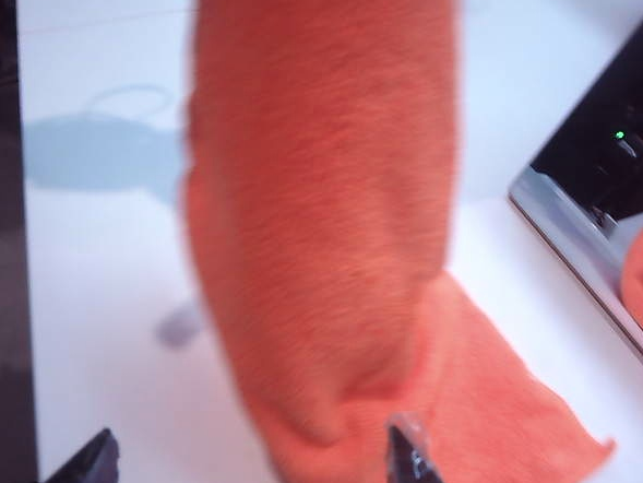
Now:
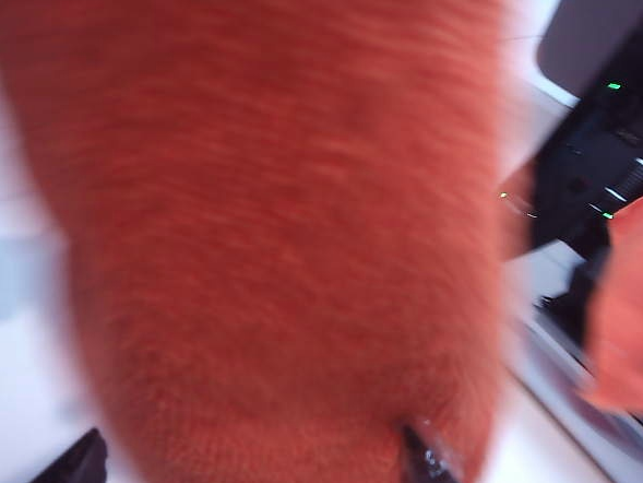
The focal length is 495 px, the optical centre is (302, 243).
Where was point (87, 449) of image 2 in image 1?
on the gripper
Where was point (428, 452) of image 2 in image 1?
on the gripper
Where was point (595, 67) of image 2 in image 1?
out of view
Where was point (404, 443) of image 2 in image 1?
on the gripper
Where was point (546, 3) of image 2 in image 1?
out of view
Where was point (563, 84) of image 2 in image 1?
out of view
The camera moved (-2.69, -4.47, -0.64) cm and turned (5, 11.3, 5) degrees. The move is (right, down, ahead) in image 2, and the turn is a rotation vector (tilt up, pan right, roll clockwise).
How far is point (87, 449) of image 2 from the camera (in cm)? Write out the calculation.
In image 1: it moves with the camera, so can't triangulate
Depth by eye ≈ 8.7 cm
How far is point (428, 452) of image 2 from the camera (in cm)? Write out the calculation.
In image 1: it moves with the camera, so can't triangulate
Depth by eye ≈ 8.8 cm
